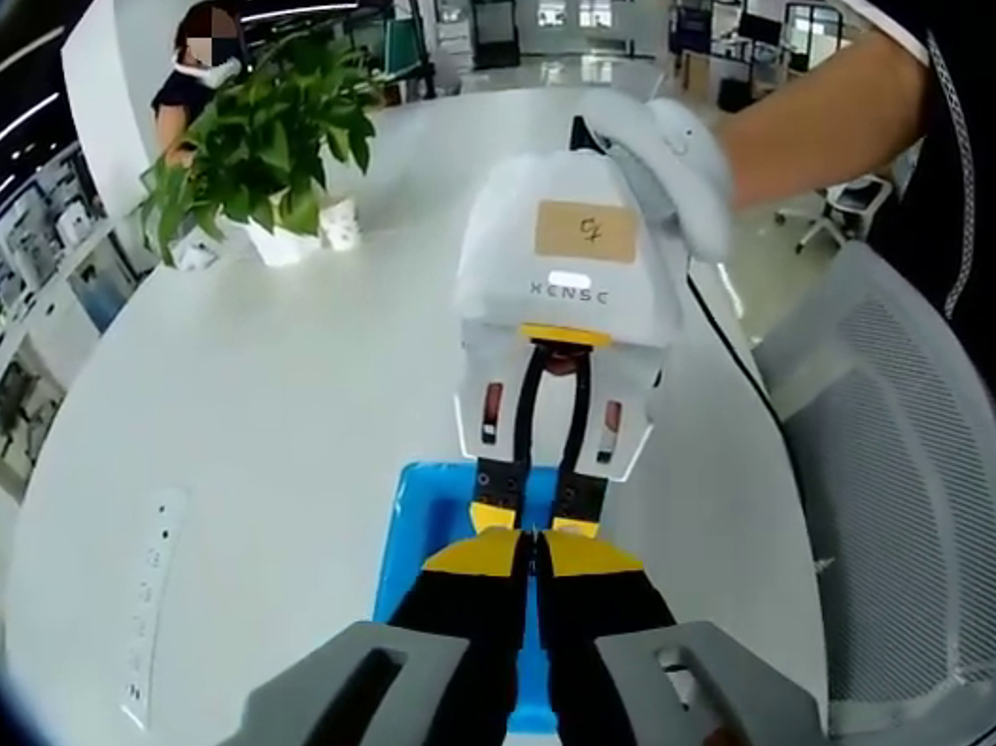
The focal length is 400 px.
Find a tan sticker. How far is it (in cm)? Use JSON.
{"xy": [573, 231], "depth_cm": 9.5}
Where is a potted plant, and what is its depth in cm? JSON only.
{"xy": [254, 174], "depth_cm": 39.5}
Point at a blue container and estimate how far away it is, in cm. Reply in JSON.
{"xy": [431, 518], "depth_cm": 26.9}
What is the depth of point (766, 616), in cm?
20.0
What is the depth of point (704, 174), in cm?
8.8
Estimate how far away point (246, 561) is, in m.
0.241
